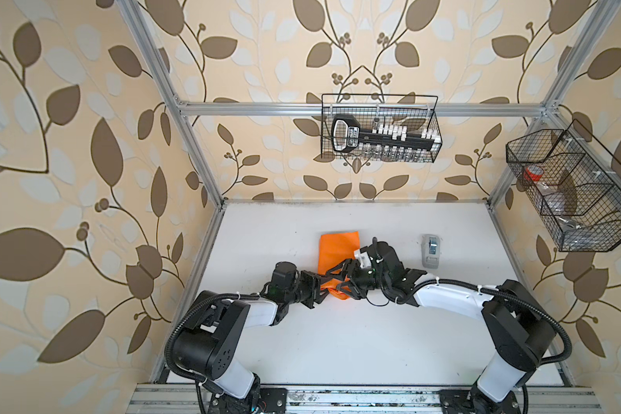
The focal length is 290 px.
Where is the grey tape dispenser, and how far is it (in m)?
(430, 243), 1.021 m
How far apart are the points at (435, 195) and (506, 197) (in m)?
0.284
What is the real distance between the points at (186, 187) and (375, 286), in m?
0.778
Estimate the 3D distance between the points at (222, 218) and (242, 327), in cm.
76.7
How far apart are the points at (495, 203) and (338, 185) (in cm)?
67.7
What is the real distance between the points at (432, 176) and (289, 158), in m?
0.577
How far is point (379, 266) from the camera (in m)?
0.695
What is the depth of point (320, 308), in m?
0.850
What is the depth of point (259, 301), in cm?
63.1
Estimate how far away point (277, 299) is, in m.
0.753
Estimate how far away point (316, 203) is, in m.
1.229
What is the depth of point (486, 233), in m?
1.133
